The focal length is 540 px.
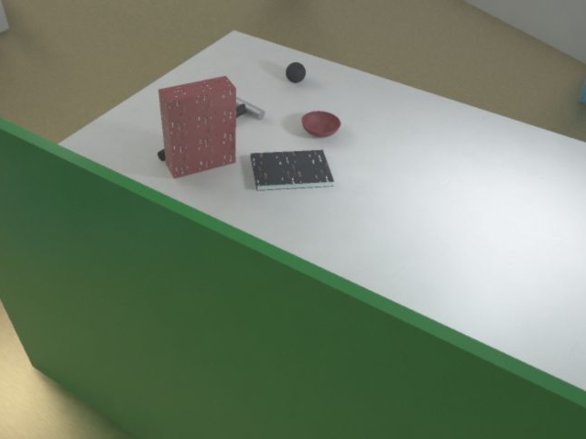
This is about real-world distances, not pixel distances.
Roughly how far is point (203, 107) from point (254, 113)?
0.285 metres

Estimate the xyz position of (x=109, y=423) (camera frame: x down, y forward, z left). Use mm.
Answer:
(545, 1420, 489)

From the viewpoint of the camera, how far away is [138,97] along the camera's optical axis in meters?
1.429

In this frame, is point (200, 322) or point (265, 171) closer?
point (200, 322)

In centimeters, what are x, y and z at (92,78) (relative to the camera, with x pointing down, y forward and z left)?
(-70.9, 266.4, 100.6)

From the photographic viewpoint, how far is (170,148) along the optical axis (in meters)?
1.145

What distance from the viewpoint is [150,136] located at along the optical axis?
1307 mm

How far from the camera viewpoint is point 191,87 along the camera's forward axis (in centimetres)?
111.1

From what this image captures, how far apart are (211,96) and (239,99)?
312 mm

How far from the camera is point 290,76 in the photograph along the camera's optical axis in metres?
1.509

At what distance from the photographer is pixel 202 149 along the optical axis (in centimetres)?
118.5

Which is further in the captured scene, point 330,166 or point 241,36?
point 241,36

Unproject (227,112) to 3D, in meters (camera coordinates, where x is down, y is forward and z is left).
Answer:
(-0.229, 1.153, 0.140)

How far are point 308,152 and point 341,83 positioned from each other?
372 mm

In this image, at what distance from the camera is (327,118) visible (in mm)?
1391

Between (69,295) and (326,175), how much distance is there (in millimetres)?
605

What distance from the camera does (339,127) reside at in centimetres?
134.1

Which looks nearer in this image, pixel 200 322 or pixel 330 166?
pixel 200 322

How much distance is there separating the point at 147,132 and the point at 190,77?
0.938 feet

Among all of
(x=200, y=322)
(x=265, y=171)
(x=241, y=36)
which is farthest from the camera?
(x=241, y=36)

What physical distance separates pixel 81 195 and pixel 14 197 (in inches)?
8.07

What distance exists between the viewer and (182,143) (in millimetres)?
1147

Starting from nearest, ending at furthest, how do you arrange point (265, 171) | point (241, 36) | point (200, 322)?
point (200, 322)
point (265, 171)
point (241, 36)
